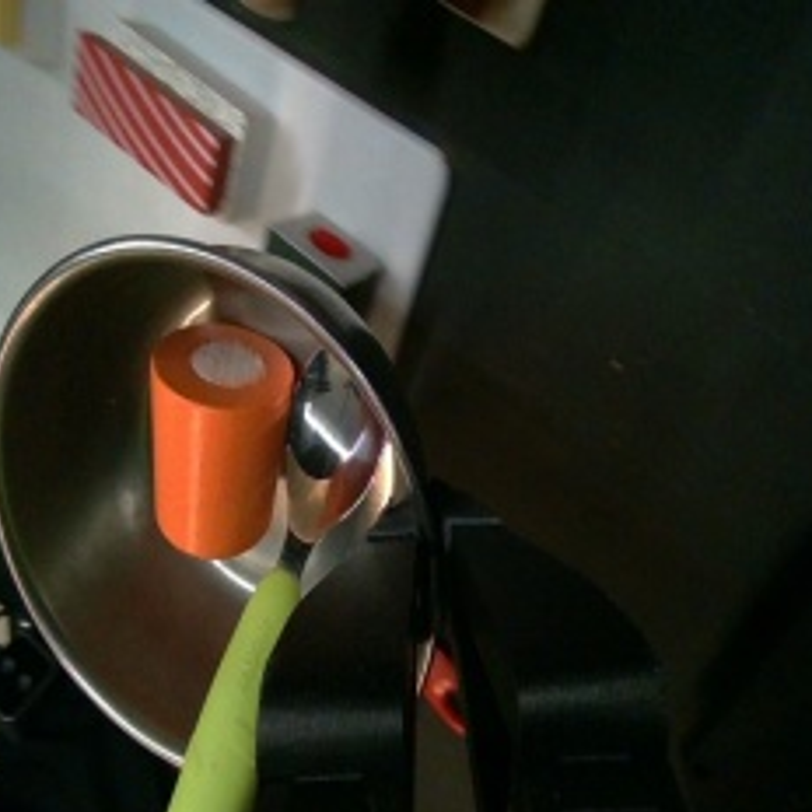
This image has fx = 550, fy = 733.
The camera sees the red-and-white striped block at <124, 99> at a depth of 22.0 cm.
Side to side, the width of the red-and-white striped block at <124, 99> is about 2.9 cm.
